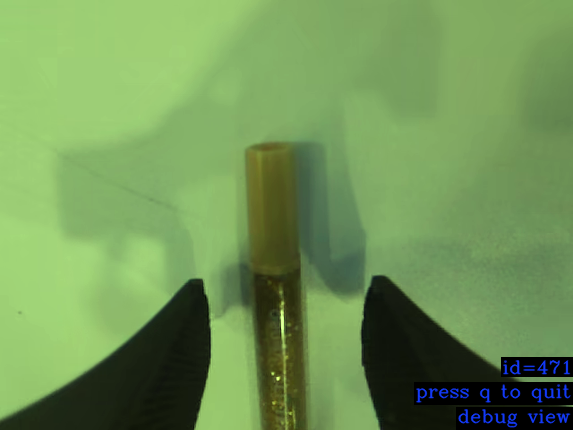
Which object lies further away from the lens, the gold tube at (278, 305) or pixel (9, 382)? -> pixel (9, 382)
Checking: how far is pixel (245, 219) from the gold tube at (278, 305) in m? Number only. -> 0.025
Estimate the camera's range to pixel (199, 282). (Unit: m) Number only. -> 0.113
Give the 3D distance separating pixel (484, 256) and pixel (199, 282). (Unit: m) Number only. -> 0.079
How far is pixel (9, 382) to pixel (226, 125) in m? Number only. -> 0.107
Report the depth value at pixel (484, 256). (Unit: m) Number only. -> 0.124
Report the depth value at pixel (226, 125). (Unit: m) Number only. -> 0.113
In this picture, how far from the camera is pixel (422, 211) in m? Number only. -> 0.120
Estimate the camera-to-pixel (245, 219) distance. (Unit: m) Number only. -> 0.121
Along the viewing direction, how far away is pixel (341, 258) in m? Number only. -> 0.125
